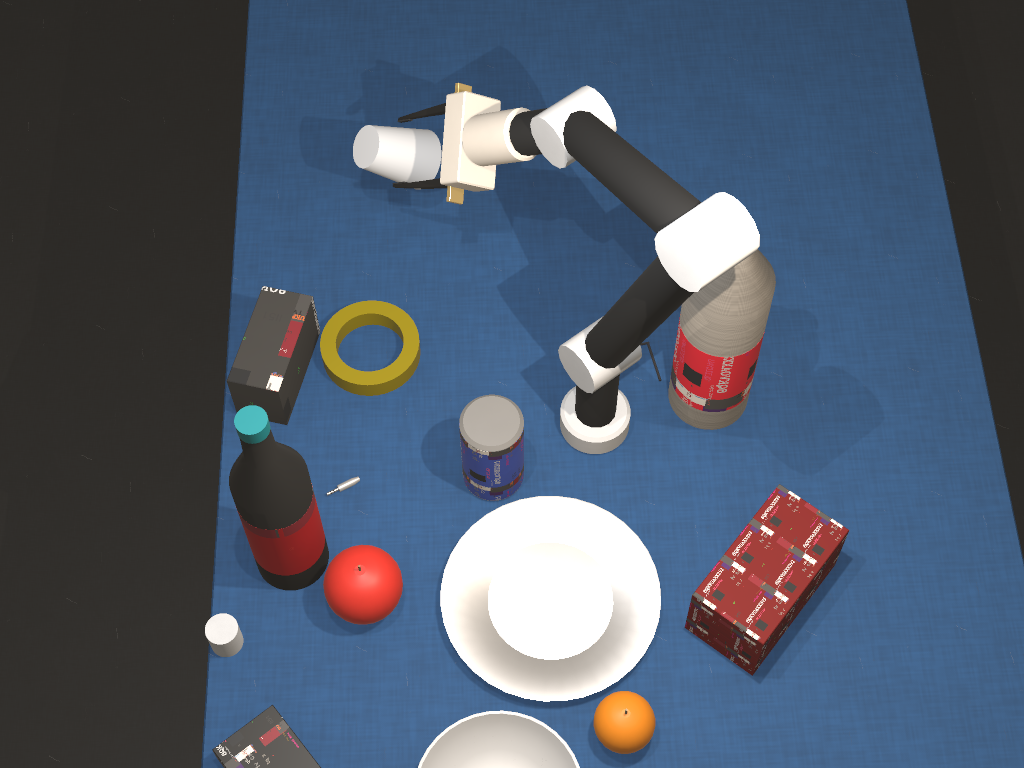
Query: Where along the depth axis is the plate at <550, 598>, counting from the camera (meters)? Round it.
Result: 1.7 m
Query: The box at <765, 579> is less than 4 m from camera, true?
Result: Yep
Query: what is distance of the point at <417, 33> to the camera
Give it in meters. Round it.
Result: 2.1 m
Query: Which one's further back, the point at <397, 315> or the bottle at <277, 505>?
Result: The point at <397, 315>
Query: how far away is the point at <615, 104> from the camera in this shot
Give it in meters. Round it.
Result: 2.0 m
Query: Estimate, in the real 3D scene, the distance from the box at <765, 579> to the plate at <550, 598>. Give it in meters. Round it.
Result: 0.2 m
